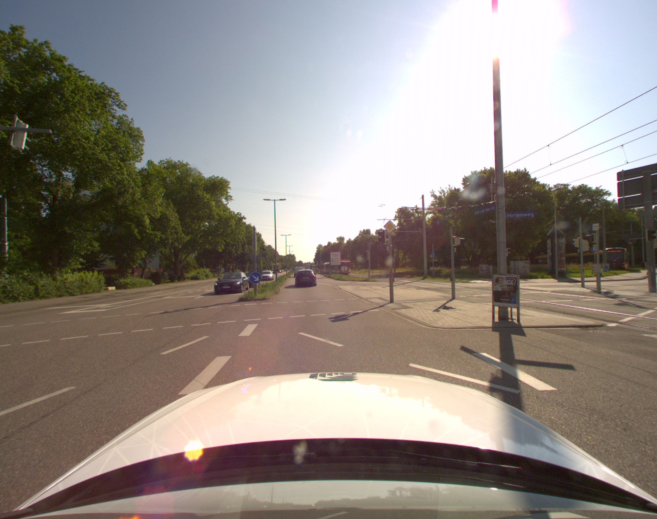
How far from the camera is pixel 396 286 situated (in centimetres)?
2308

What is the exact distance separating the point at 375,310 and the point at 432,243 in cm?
4933

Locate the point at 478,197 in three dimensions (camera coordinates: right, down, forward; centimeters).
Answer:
(2630, -1073, 5076)

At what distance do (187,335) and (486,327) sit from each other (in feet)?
23.6

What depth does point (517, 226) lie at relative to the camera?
159 ft

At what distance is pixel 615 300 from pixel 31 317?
23.8m

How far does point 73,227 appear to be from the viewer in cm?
2297

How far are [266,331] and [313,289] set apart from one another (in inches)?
555

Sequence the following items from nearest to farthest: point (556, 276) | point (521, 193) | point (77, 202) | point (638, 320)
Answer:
1. point (638, 320)
2. point (77, 202)
3. point (556, 276)
4. point (521, 193)

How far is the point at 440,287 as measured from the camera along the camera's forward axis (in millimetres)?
21530

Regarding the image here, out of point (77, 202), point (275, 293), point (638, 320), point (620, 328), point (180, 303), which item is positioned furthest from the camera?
point (77, 202)

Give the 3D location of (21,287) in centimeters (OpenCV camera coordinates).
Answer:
(-1866, 172, 1763)

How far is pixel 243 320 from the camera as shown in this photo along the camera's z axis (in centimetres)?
842

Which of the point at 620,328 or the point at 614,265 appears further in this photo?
the point at 614,265

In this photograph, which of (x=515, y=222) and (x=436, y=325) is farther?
(x=515, y=222)

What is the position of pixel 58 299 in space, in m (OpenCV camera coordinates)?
(-17.60, 2.59, 18.92)

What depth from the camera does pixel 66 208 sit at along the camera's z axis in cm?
2167

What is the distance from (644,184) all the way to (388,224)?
1449cm

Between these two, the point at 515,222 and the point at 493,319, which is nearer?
the point at 493,319

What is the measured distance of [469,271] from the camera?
3620 cm

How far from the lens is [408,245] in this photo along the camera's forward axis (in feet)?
195

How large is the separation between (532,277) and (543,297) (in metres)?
17.9

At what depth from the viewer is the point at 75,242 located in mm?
22444
